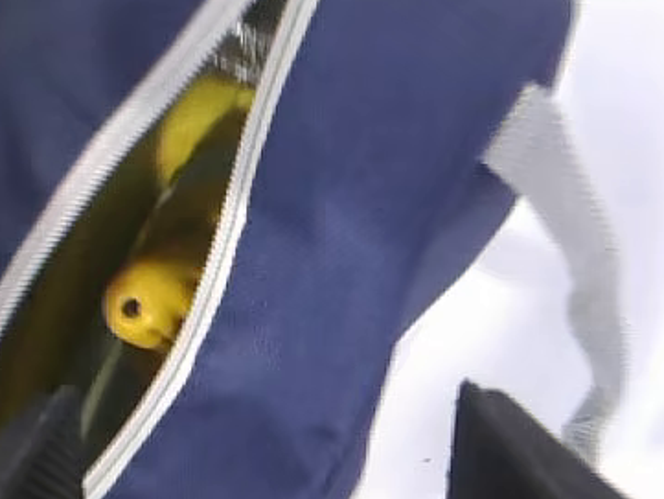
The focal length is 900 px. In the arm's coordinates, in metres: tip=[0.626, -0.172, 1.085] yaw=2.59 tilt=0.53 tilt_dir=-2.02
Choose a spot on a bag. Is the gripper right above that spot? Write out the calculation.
Bag: pixel (359, 186)
Where the gripper would land: (276, 418)
Error right in the image ≈ 0.017 m
Error up in the image ≈ 0.046 m
Image right, in the arm's axes = (cos(yaw), sin(yaw)) = (cos(2.59), sin(2.59)) = (-0.852, 0.524)
Image up, in the arm's axes = (-sin(yaw), cos(yaw)) = (-0.524, -0.852)
Move = error right · image right + error up · image up = 0.017 · (-0.852, 0.524) + 0.046 · (-0.524, -0.852) = (-0.039, -0.030) m
New position = tip + move = (0.626, -0.172) + (-0.039, -0.030) = (0.587, -0.202) m
Length of the move = √((-0.039)² + (-0.030)²) = 0.049 m
Lined up (within 0.02 m)? 0.049 ≥ 0.02, so no
